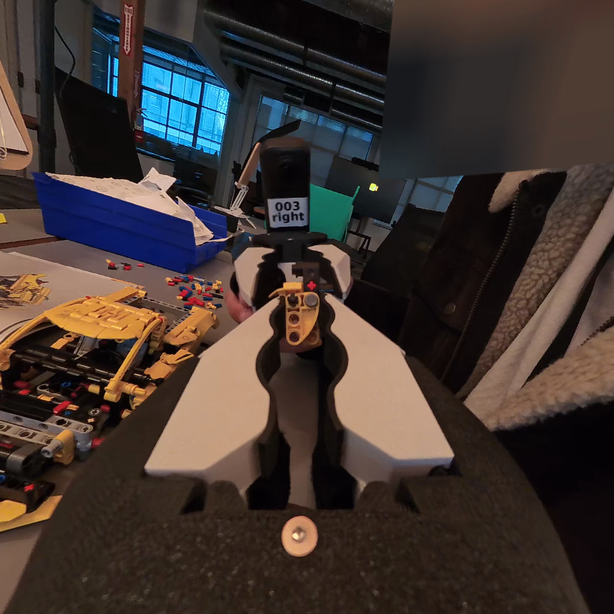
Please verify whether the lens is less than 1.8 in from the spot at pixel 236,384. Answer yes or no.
No

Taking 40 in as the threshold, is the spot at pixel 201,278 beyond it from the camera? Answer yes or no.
No

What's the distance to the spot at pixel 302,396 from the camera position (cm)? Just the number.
33.3

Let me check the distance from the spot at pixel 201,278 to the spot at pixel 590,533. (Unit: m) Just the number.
0.592

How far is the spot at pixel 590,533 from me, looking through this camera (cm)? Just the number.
14.9

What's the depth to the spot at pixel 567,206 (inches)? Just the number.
8.7

